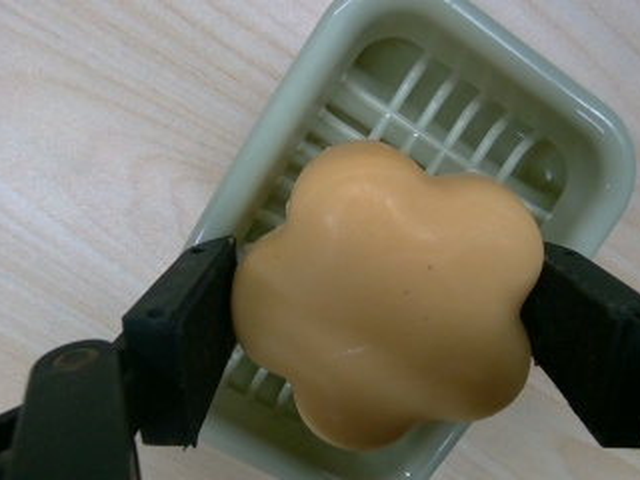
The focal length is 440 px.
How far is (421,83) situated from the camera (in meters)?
0.114

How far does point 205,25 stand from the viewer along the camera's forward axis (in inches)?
4.91

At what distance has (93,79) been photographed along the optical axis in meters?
0.126

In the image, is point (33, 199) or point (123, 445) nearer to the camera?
point (123, 445)

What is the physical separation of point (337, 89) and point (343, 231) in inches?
2.21

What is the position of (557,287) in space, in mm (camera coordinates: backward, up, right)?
(-76, -8, 43)

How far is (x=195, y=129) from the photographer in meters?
0.130

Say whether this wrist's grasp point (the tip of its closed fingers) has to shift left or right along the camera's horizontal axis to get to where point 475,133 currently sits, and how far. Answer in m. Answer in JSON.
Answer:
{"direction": "right", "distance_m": 0.028}

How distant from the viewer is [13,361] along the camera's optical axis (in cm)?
14.2

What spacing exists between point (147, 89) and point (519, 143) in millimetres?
106

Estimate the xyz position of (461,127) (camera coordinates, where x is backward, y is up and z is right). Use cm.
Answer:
(-11.5, 3.0, 3.8)

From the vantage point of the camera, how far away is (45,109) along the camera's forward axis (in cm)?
12.8

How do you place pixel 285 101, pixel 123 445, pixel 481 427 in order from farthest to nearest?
pixel 481 427
pixel 285 101
pixel 123 445

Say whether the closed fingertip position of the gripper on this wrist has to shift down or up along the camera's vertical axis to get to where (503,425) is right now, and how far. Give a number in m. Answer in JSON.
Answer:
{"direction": "down", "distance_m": 0.059}

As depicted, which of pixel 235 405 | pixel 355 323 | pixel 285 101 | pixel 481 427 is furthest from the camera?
pixel 481 427

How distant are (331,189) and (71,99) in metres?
0.099

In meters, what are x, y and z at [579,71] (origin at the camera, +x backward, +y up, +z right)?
(-0.131, 0.053, 0.081)

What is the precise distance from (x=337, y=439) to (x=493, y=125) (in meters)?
0.088

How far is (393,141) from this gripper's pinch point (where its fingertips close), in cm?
3.5

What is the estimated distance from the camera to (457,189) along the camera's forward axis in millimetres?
73

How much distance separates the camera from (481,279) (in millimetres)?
69

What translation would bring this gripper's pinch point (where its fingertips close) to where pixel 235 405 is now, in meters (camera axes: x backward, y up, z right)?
(-0.007, -0.038, -0.037)

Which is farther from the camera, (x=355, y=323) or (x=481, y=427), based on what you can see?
(x=481, y=427)

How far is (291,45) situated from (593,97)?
8.1 centimetres

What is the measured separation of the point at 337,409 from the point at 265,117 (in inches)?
2.54

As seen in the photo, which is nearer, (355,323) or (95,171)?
(355,323)

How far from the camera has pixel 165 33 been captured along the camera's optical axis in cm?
12.5
